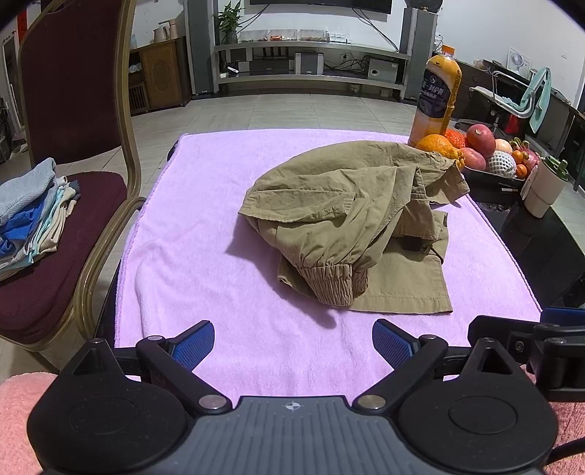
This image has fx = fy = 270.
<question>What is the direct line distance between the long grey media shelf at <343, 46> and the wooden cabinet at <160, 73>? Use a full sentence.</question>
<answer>Going straight from the long grey media shelf at <343, 46> to the wooden cabinet at <160, 73> covers 1.48 meters.</answer>
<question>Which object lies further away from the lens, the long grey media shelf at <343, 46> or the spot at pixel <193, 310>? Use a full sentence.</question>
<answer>Of the long grey media shelf at <343, 46> and the spot at pixel <193, 310>, the one sitting further away is the long grey media shelf at <343, 46>.</answer>
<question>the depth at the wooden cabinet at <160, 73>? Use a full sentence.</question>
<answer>The camera sees the wooden cabinet at <160, 73> at a depth of 1.58 meters.</answer>
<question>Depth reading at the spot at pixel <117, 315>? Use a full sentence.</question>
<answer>The spot at pixel <117, 315> has a depth from the camera of 0.29 meters.</answer>
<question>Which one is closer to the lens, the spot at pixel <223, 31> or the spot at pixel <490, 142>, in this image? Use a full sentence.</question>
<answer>Looking at the spot at pixel <223, 31> and the spot at pixel <490, 142>, what sits nearer the lens is the spot at pixel <490, 142>.</answer>
